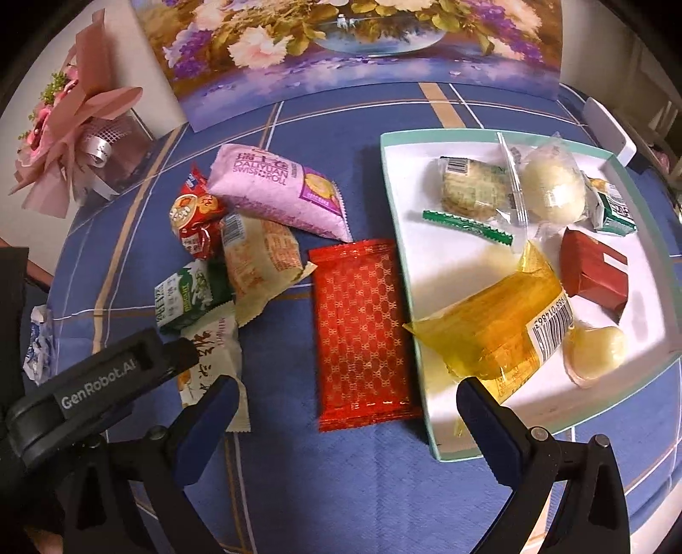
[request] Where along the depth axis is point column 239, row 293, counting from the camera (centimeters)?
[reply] ~15.8 cm
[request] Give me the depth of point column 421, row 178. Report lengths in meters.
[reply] ~0.187 m
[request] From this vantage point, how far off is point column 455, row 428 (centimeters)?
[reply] ~12.9 cm
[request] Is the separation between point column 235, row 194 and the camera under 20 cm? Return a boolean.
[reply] true
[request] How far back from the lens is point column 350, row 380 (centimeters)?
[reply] ~14.3 cm
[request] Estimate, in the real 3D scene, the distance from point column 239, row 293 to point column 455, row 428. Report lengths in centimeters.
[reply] ~15.6 cm
